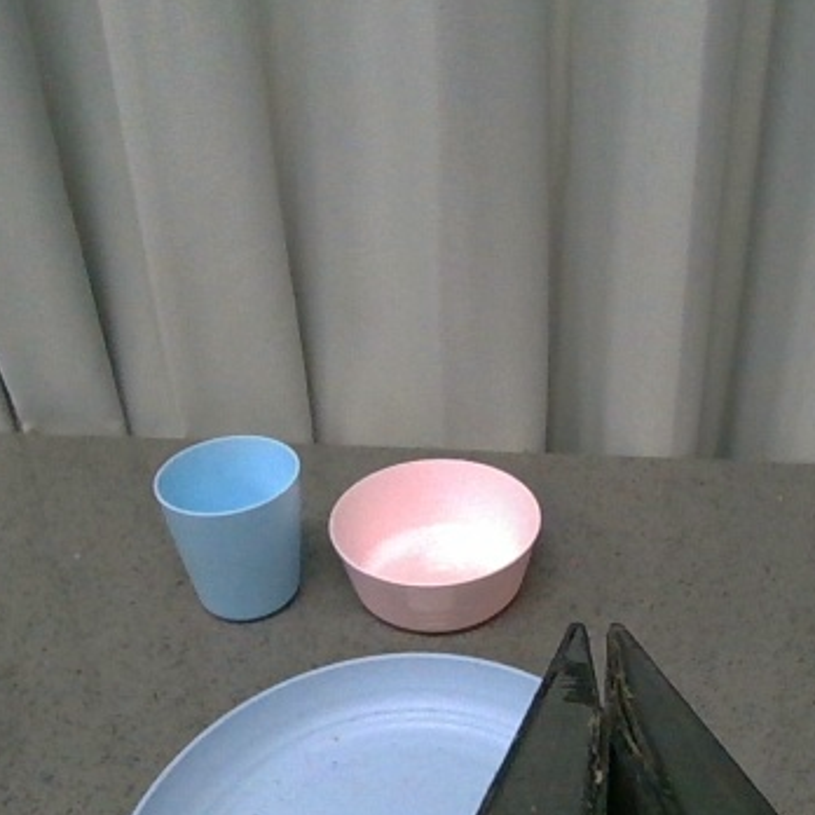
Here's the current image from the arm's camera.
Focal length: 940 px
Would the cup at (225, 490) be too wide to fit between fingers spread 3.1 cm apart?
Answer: Yes
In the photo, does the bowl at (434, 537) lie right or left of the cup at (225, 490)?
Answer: Right
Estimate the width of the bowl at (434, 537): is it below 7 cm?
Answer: No
